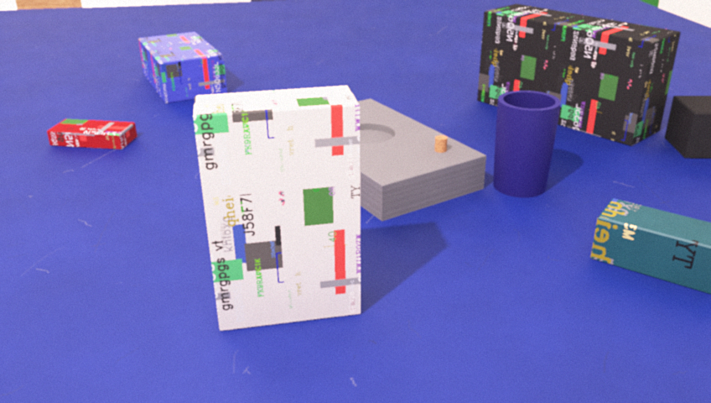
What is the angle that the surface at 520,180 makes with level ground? 87 deg
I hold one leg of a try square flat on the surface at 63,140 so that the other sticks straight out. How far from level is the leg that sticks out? 0 deg
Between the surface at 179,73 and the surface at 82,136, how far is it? 0.11 meters
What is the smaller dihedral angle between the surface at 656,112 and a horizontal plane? 90 deg
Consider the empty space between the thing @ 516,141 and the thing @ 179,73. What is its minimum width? 0.26 meters
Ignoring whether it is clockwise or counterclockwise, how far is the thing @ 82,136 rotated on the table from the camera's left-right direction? 9 deg
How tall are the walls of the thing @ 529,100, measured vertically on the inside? 0.05 meters
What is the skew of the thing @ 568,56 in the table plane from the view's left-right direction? 47 deg
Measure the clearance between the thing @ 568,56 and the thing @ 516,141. 0.09 meters
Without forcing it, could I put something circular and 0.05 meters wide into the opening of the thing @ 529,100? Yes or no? no
